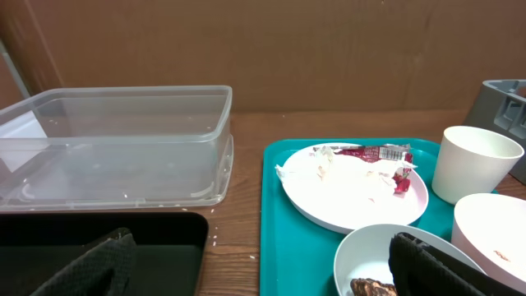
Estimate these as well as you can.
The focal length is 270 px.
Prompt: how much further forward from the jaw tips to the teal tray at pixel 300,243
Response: The teal tray at pixel 300,243: 14.8 cm.

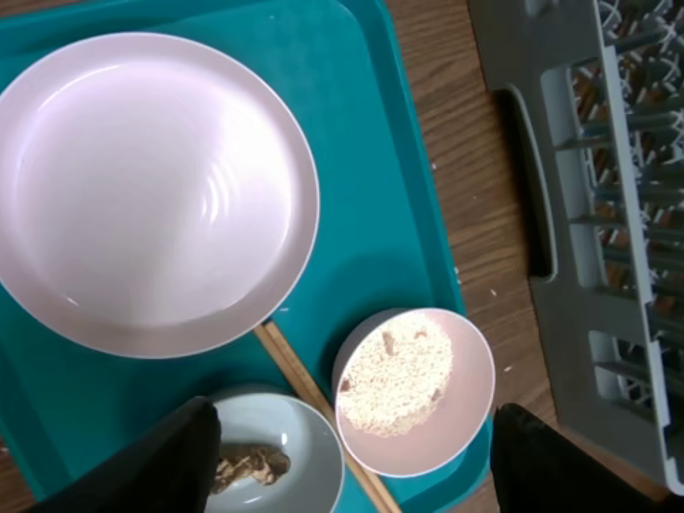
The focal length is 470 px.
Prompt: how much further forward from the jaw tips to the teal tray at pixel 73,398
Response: The teal tray at pixel 73,398: 14.8 cm.

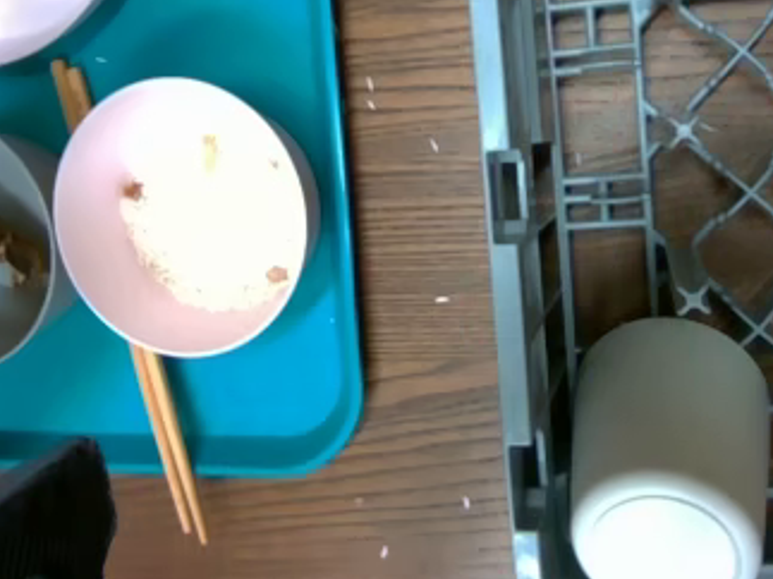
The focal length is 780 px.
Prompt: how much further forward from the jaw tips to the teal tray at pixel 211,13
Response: The teal tray at pixel 211,13: 29.5 cm.

